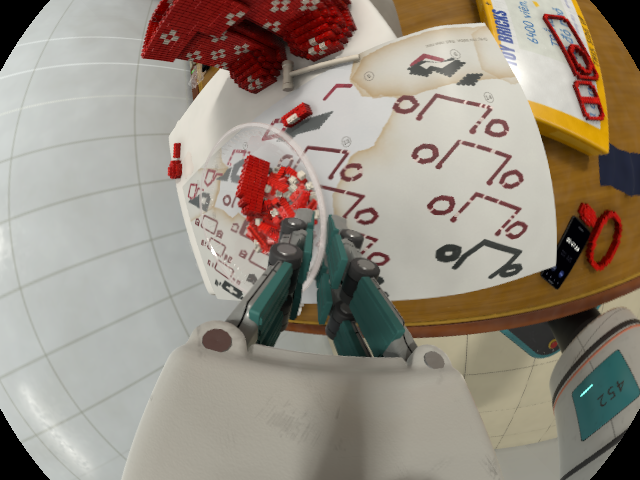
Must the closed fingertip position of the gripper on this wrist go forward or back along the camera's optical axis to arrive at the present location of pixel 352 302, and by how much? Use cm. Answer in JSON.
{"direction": "back", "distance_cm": 5.3}

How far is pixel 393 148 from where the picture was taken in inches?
6.16

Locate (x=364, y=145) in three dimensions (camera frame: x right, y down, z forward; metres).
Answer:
(0.037, -0.079, 0.168)

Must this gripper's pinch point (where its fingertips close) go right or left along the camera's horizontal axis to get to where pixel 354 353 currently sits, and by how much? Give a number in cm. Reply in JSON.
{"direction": "right", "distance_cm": 1.9}

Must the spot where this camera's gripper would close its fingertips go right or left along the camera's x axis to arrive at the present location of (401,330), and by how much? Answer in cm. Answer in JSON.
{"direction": "right", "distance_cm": 3.1}

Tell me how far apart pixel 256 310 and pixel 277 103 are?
22.1 cm

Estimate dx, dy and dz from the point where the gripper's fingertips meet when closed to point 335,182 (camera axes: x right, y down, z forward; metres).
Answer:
(0.017, -0.061, 0.044)

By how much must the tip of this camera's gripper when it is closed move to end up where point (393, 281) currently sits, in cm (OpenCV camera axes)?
(7.0, 2.8, 3.8)

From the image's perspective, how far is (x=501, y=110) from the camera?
0.107 meters

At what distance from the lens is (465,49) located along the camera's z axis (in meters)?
0.101

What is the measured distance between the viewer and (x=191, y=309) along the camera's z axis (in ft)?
2.100

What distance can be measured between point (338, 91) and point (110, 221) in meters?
0.724

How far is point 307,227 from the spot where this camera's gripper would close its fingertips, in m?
0.025

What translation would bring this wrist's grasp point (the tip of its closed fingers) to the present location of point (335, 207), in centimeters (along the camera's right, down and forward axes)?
(1.8, -3.9, 5.1)

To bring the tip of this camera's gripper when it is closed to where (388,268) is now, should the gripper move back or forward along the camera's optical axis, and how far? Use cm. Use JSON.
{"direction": "forward", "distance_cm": 3.8}

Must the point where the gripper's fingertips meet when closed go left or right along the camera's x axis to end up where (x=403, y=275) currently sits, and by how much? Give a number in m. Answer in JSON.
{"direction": "right", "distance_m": 0.077}

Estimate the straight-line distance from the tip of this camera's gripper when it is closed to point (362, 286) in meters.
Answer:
0.064

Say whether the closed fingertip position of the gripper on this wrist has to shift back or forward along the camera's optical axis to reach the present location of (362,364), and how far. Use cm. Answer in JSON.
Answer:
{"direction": "back", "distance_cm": 9.6}

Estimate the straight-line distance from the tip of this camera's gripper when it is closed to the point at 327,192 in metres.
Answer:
0.075

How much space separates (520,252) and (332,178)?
0.182m
